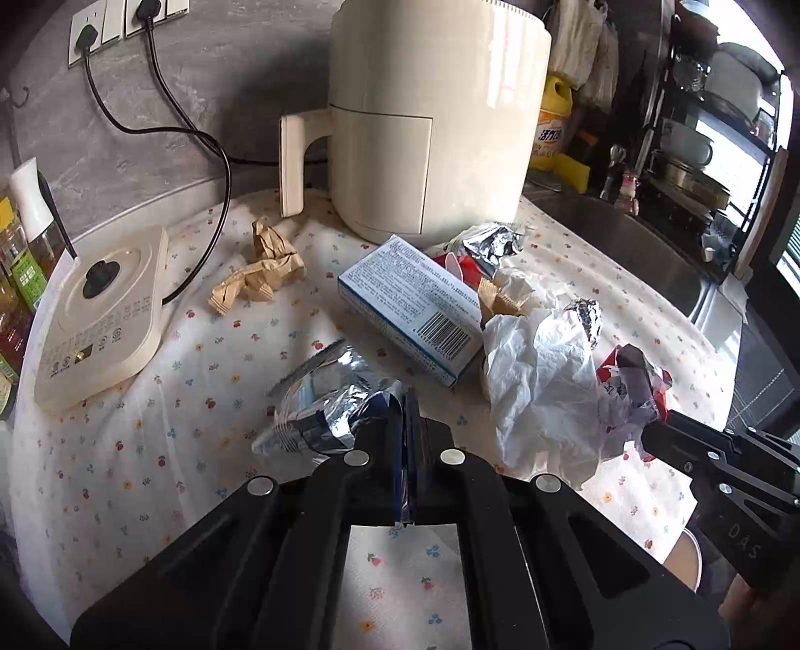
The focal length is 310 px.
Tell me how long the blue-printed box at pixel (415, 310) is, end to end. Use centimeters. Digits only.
10.3
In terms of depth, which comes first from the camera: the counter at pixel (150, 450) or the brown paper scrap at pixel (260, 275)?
counter
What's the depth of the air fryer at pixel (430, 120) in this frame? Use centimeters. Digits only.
20.1
